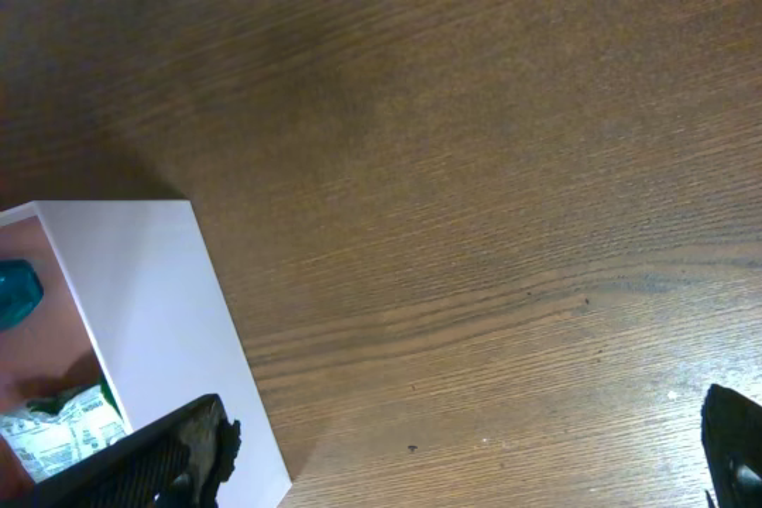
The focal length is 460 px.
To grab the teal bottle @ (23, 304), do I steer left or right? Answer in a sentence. Aligning the TCP with the teal bottle @ (23, 304) requires a shift to the left.
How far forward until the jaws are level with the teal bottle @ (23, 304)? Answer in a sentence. Only counting the approach direction, the teal bottle @ (23, 304) is forward of the fingertip plane by 168 millimeters.
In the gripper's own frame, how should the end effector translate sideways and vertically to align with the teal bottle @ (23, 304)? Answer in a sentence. In the tool frame, pointing the fingers straight at the teal bottle @ (23, 304) calls for a shift of 263 millimeters to the left and 74 millimeters down.
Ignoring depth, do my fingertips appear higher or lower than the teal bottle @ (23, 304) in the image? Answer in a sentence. In the image, the fingertips appear lower than the teal bottle @ (23, 304).
